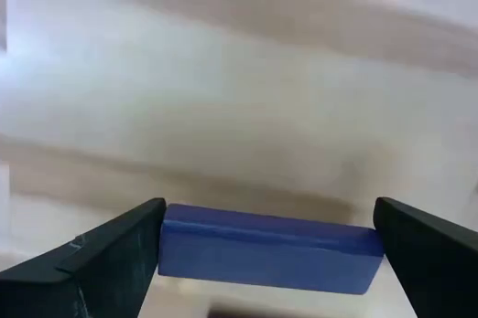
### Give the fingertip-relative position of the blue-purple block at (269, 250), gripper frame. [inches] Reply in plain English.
About 0.2 inches to the left, 0.2 inches down and 0.5 inches back.

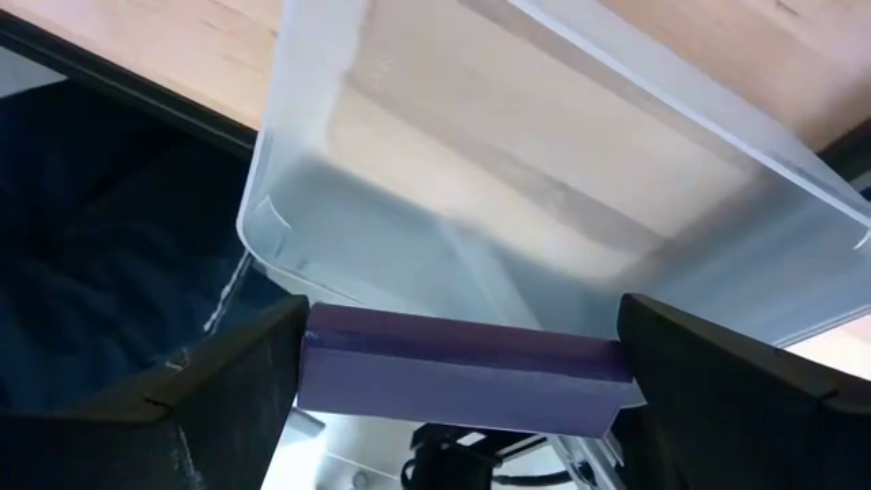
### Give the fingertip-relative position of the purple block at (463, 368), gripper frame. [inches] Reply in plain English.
About 0.2 inches to the left, 0.2 inches down and 0.6 inches back.

